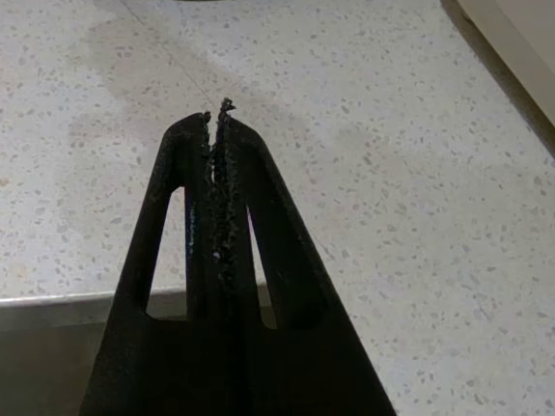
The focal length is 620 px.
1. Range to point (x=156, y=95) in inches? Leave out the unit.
12.7
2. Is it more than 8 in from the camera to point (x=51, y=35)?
Yes
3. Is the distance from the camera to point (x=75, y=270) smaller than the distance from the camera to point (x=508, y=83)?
Yes
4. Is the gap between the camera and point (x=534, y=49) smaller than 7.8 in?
No
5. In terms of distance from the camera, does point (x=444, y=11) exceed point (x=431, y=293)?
Yes
